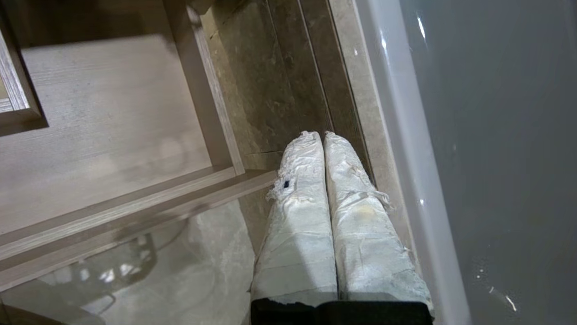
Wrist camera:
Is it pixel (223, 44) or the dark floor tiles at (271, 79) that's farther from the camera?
pixel (223, 44)

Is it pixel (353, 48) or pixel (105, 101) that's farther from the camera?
pixel (105, 101)

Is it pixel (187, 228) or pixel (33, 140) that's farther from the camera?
pixel (187, 228)

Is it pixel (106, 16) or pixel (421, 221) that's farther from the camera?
pixel (106, 16)

